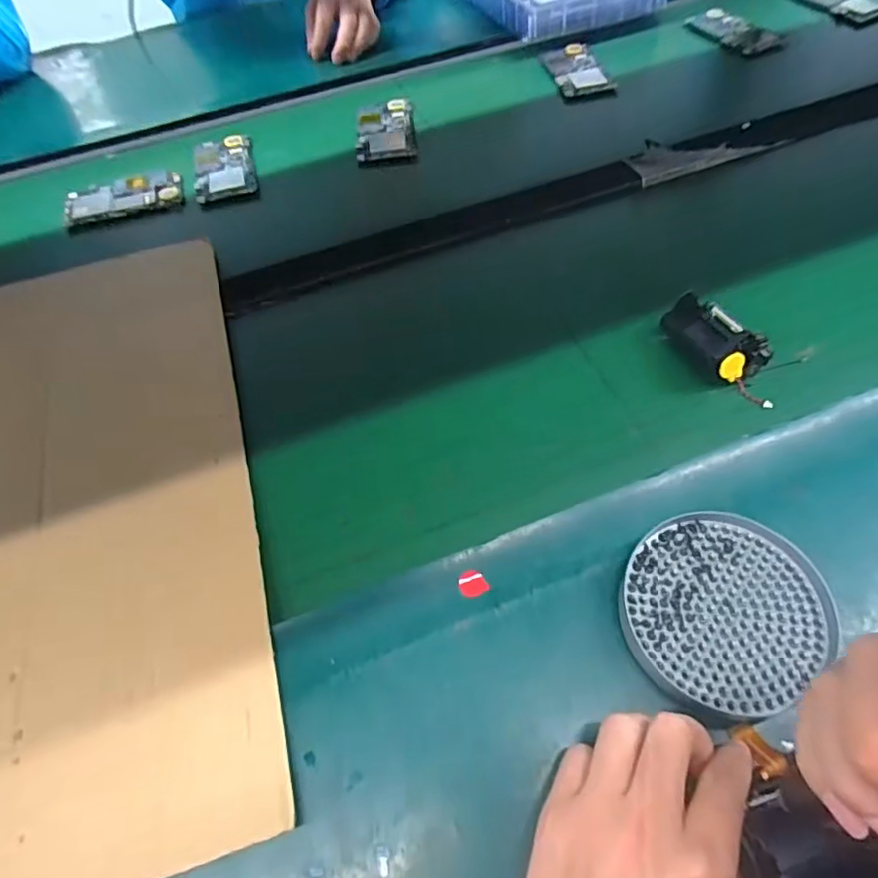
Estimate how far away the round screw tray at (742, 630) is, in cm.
34.6
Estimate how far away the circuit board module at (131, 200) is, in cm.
64.1
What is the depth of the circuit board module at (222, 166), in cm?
66.2
